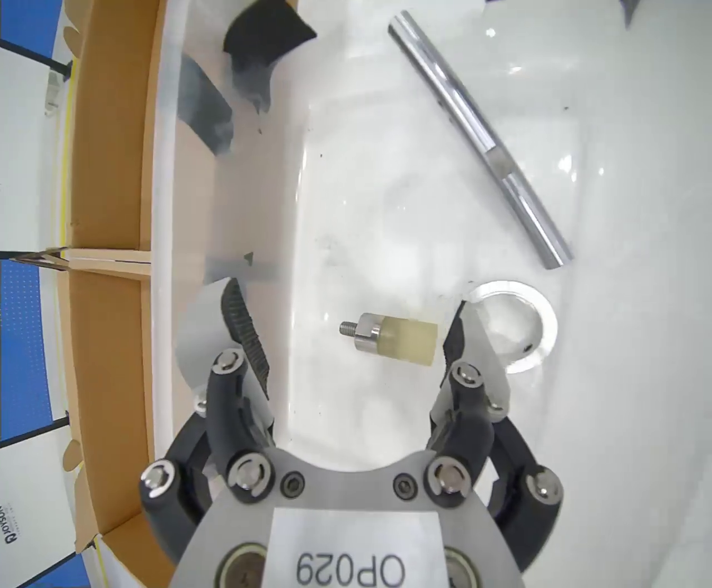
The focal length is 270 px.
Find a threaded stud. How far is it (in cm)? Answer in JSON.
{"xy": [392, 339], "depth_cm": 16.2}
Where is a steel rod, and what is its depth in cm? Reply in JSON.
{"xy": [478, 138], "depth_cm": 13.9}
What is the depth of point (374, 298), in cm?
17.9
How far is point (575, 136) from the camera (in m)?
0.13
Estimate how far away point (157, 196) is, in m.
0.13
